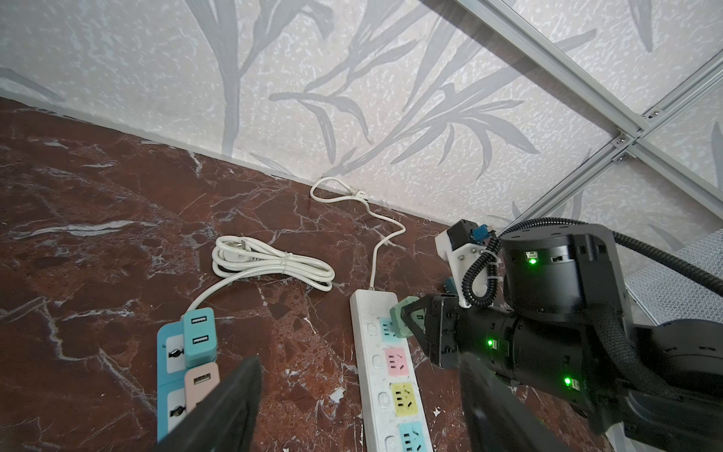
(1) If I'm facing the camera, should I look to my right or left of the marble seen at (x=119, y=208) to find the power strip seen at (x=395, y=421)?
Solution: left
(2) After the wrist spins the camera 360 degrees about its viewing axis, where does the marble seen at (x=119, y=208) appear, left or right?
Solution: left
